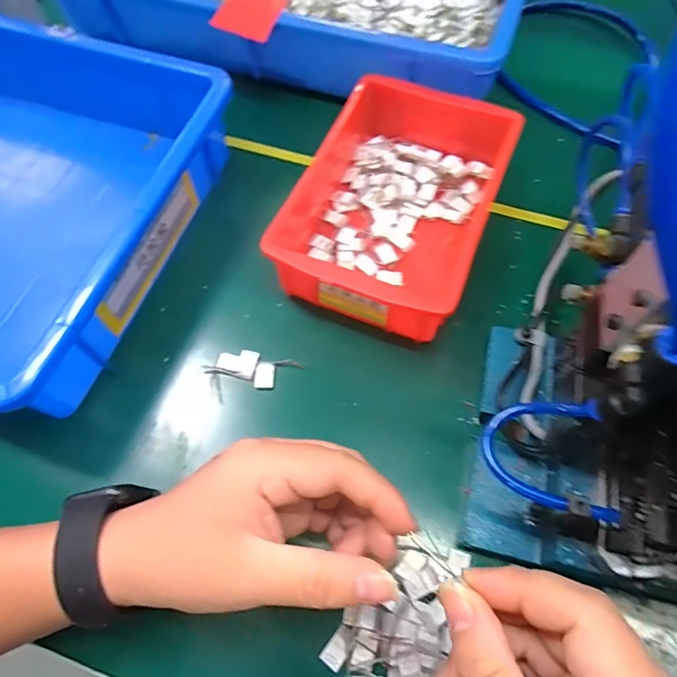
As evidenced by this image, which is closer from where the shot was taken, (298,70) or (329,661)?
(329,661)

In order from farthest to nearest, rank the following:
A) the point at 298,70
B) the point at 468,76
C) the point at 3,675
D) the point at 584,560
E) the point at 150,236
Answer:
1. the point at 3,675
2. the point at 298,70
3. the point at 468,76
4. the point at 150,236
5. the point at 584,560

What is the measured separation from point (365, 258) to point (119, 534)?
0.809 feet

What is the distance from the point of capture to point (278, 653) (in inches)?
10.96

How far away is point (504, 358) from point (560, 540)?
116 mm

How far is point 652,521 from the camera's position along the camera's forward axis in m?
0.234

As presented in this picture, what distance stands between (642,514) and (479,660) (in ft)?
0.401

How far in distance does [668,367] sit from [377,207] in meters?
0.243

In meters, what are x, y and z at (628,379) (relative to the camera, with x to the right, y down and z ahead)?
(0.125, 0.018, 0.207)

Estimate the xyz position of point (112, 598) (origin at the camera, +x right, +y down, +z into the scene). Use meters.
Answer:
(-0.104, 0.120, 0.223)

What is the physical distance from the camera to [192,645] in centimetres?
27.5

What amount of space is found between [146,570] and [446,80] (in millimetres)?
396

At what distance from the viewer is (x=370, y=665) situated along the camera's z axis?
0.854 ft

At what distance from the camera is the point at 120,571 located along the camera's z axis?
222 mm

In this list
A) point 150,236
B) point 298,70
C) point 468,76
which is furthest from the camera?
point 298,70

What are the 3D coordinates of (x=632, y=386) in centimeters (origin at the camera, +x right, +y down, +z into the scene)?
(12.5, 2.1, 20.6)

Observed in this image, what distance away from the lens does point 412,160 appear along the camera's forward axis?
412mm

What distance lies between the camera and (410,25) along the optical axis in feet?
1.560

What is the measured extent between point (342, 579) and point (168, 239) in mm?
276

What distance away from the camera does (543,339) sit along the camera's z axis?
1.067 feet

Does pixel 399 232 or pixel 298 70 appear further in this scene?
pixel 298 70

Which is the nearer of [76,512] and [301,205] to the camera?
[76,512]

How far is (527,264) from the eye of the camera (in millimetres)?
383
